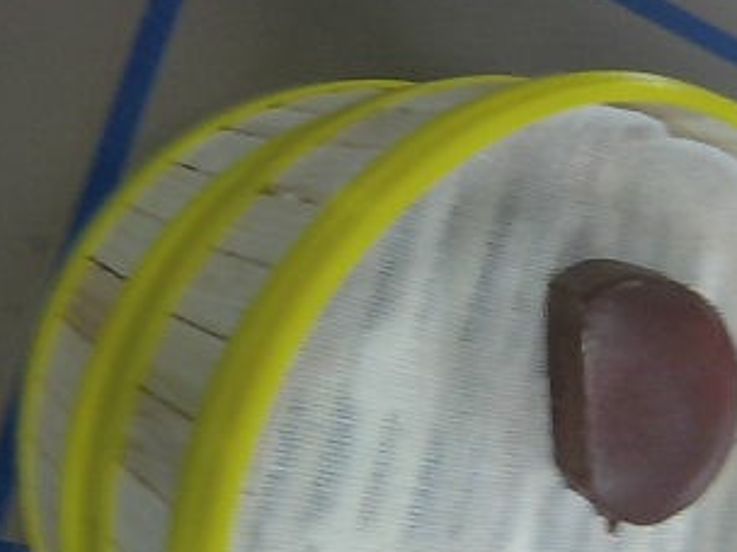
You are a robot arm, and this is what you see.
In this picture, how far from the camera is pixel (151, 245) (centimeters)? Leave out the unit.
Answer:
28.2
Who is nearer to the camera, pixel (444, 543) or pixel (372, 13)?
Answer:
pixel (444, 543)
Which is closer to where the photo was taken from, pixel (536, 66) or pixel (59, 182)?
Answer:
pixel (59, 182)
What is the depth value of pixel (486, 279) (centimeters)? Leave out the unit.
Answer:
29.1
